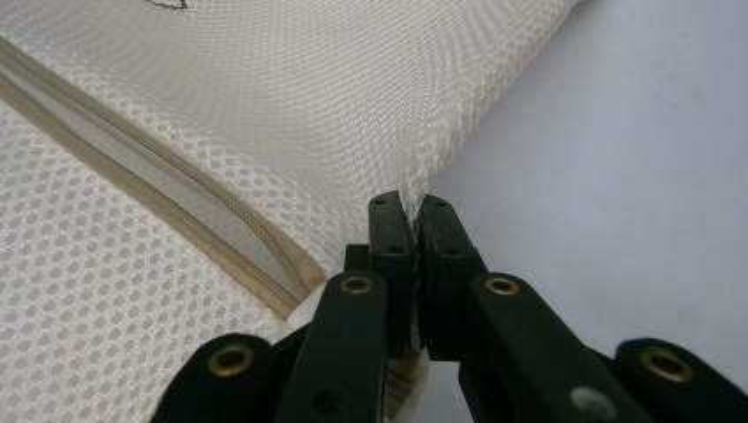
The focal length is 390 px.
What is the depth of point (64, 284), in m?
0.113
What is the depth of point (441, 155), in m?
0.119
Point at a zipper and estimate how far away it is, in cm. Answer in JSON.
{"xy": [150, 185], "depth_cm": 13.9}
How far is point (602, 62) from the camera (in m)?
0.194
